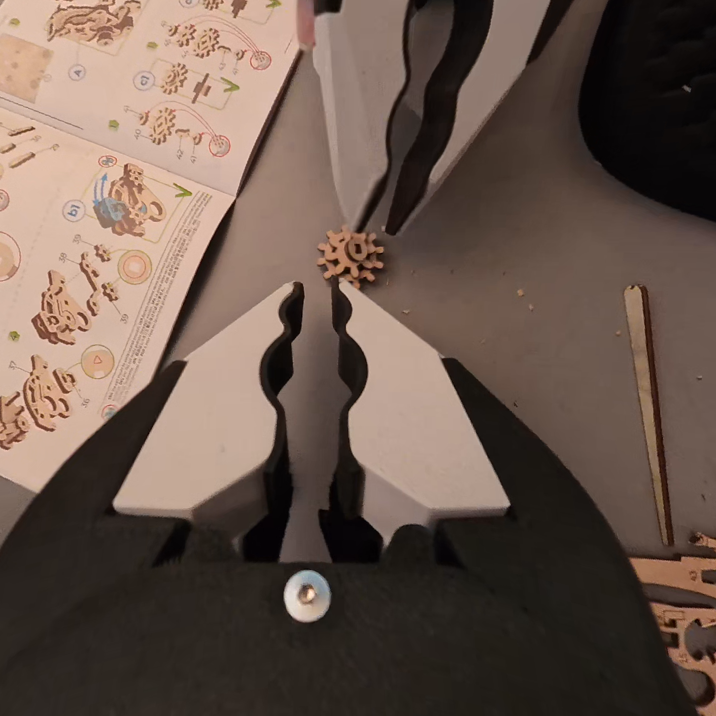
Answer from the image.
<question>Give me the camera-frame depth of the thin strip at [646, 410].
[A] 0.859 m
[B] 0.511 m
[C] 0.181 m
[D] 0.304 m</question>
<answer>C</answer>
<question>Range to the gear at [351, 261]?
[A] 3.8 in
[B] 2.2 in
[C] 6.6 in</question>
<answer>C</answer>
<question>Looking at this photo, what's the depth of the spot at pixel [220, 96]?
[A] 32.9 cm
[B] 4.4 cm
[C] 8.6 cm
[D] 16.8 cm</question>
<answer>D</answer>
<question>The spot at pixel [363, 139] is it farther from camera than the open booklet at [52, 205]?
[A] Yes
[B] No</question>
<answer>B</answer>
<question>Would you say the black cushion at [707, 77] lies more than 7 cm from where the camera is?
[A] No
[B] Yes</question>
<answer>B</answer>
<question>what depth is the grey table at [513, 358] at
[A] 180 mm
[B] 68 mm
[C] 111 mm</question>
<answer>A</answer>
